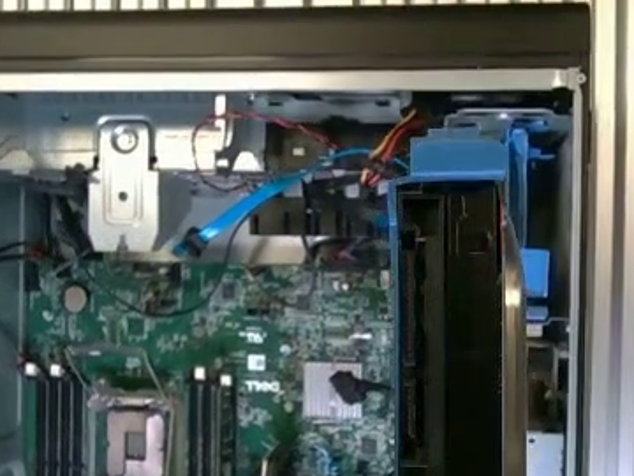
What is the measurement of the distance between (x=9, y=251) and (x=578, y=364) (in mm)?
426

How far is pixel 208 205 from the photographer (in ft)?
1.815

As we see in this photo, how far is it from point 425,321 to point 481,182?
0.026 metres

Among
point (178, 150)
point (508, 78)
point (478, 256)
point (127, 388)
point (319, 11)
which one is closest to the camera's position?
point (478, 256)

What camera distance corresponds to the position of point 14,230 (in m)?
0.563

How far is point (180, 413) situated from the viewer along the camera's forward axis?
0.547 m

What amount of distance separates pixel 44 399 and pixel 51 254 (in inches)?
4.51

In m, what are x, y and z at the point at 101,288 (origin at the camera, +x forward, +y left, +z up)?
(0.565, 0.168, -0.040)

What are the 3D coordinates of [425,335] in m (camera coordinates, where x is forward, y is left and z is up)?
(0.118, -0.019, -0.017)

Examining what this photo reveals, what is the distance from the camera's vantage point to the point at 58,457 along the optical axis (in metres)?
0.567

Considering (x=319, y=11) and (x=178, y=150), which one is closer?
(x=319, y=11)

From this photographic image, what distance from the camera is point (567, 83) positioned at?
0.355m

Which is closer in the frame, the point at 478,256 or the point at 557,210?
the point at 478,256

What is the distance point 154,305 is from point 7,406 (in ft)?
0.442

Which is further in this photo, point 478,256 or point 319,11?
point 319,11

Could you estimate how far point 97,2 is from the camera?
23.62 inches

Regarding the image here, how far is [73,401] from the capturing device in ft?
1.853

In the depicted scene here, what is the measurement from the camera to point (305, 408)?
1.726 ft

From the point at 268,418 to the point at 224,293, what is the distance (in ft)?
0.336

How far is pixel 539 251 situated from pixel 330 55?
15.6cm

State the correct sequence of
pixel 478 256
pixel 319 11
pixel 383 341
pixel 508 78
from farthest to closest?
1. pixel 383 341
2. pixel 319 11
3. pixel 508 78
4. pixel 478 256

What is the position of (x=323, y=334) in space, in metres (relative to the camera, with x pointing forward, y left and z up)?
(0.530, -0.006, -0.073)

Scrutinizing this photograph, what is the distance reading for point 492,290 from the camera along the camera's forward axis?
11.6cm
